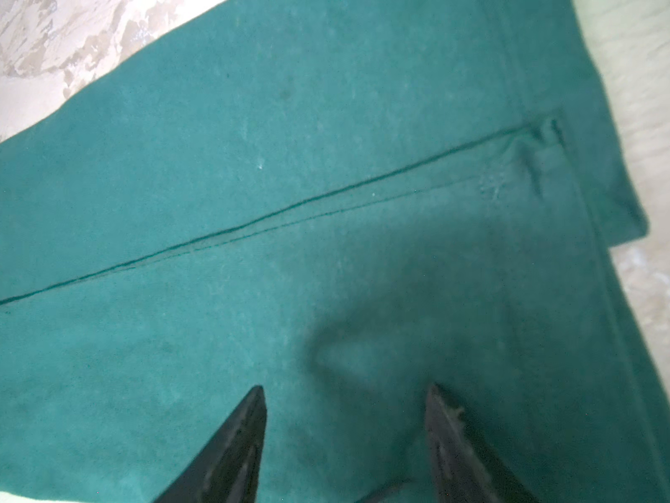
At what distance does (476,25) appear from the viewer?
3.91 inches

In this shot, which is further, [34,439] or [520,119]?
[34,439]

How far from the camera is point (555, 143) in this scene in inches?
3.45

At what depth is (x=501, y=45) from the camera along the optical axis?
9.6 cm

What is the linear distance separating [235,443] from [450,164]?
0.336 feet

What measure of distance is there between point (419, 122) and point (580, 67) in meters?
0.052

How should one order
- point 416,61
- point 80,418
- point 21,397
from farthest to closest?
point 21,397 > point 80,418 > point 416,61

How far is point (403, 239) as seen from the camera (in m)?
0.104

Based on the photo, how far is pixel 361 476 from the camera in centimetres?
10.5

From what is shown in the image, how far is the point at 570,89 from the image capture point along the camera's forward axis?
0.088 m

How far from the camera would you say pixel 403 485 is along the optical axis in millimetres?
100

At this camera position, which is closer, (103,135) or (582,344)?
(582,344)

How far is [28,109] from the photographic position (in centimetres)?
24.4

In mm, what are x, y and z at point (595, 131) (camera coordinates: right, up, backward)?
(82, 35, -85)

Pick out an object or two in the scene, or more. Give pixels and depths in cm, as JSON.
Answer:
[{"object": "shirt", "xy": [297, 174], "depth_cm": 12.1}]

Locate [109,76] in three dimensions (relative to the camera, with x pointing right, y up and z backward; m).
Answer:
(-0.142, 0.104, -0.184)

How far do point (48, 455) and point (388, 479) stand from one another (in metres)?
0.188

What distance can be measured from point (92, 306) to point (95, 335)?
0.015 metres
